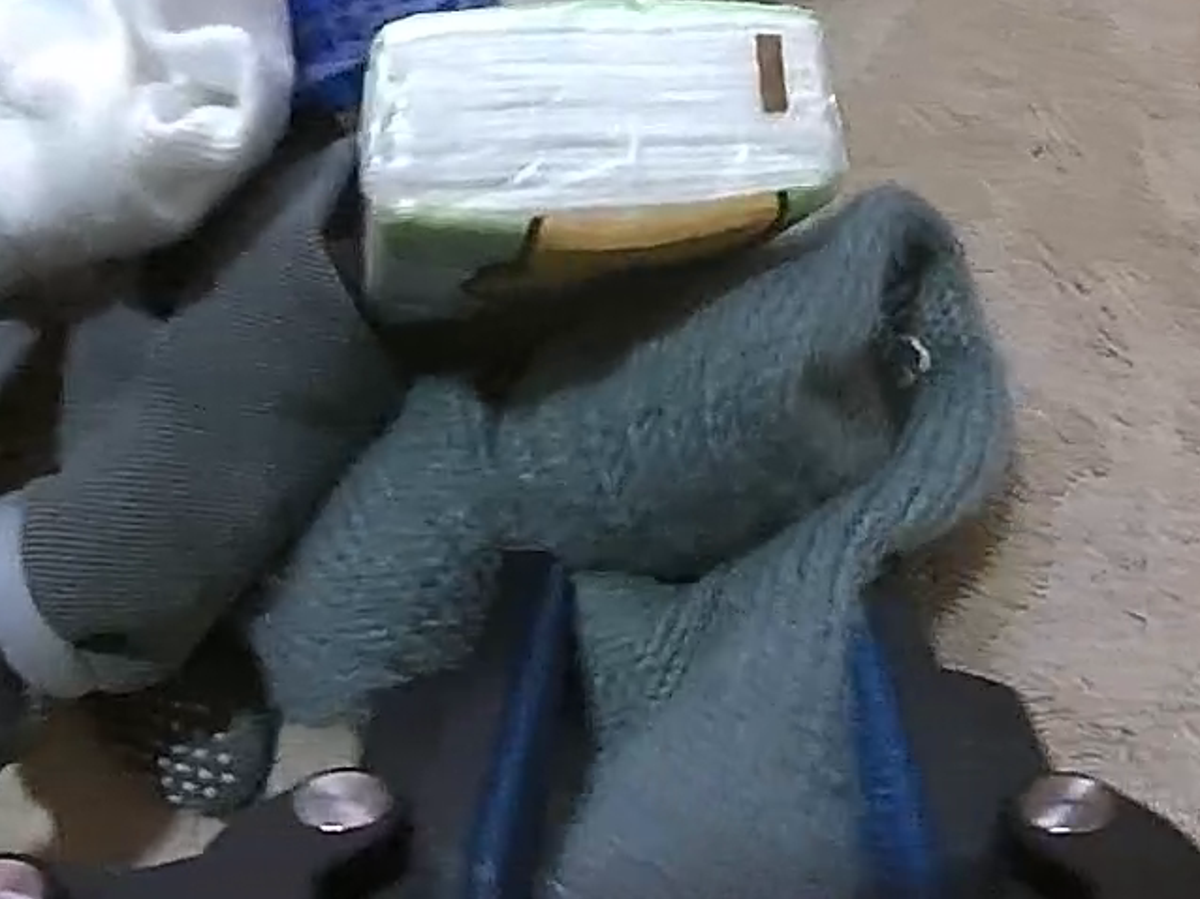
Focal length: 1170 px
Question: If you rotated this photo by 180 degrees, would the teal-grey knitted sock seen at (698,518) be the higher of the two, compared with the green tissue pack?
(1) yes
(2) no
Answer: 1

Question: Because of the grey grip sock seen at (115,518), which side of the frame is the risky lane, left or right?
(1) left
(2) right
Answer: 1

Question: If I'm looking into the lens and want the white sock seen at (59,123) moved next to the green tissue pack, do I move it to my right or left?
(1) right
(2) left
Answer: 2

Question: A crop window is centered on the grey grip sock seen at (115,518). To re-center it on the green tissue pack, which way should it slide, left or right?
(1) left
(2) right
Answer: 2

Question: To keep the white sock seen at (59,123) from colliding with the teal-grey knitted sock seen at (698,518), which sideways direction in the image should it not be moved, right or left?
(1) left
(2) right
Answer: 2

